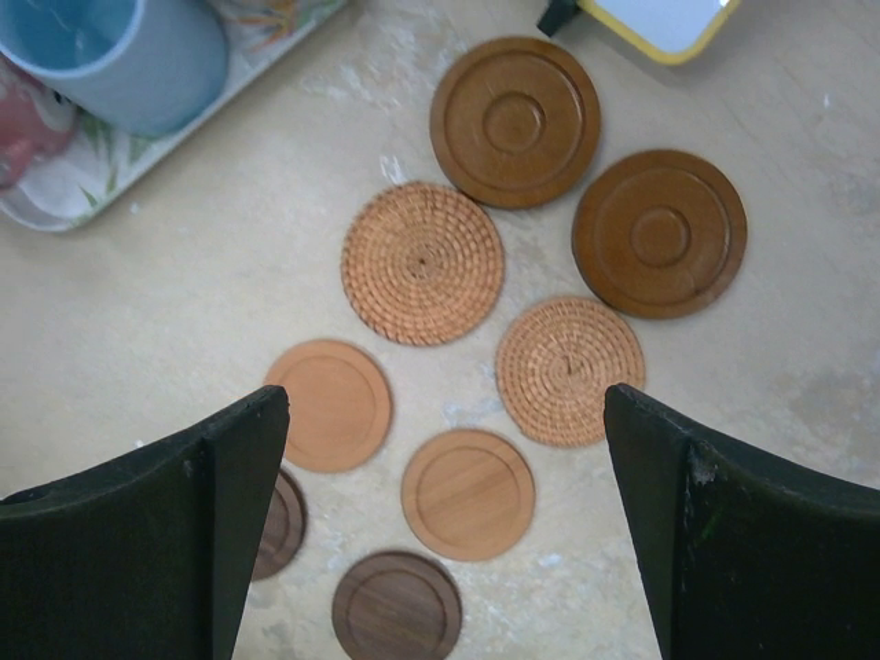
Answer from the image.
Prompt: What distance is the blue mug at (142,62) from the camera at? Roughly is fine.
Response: About 289 mm

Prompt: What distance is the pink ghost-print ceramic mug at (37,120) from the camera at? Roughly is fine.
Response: About 330 mm

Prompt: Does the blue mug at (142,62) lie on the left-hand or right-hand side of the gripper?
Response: Left

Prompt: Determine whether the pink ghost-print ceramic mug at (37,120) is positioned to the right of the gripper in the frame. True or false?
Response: False

